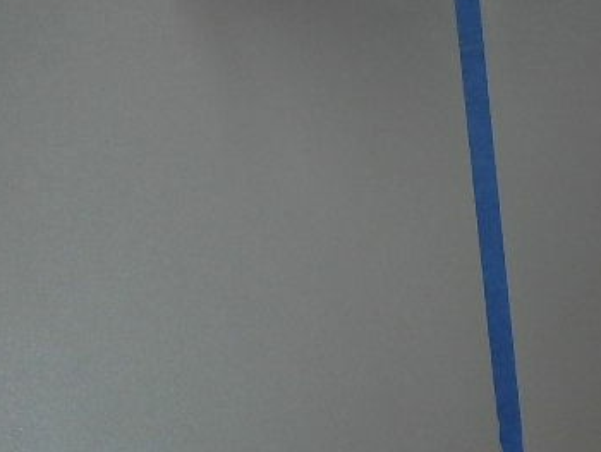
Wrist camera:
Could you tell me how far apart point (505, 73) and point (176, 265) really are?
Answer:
15.8 cm
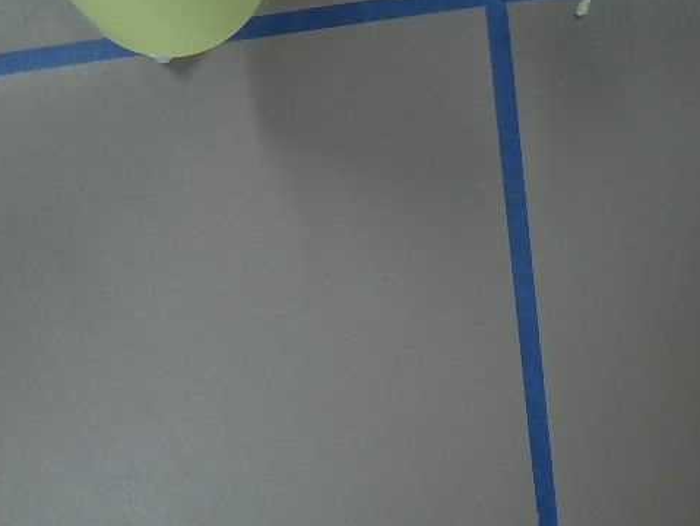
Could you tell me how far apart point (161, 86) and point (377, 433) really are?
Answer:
19.9 cm
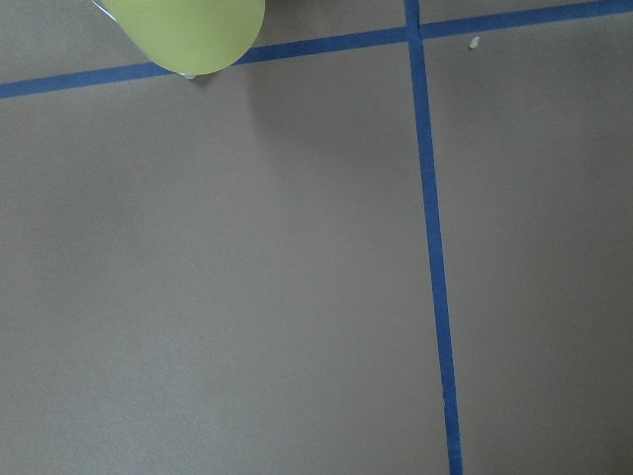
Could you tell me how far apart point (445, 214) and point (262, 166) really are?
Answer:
13.5 cm
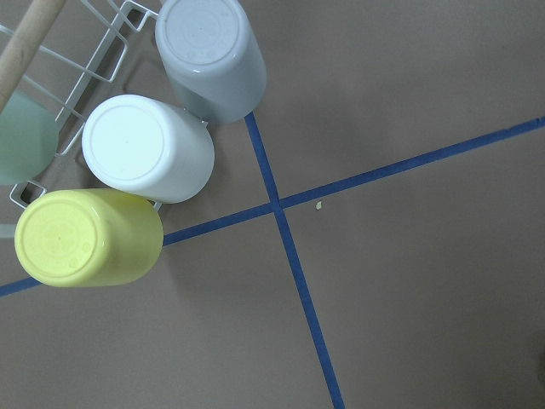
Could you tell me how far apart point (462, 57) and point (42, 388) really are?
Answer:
52.4 cm
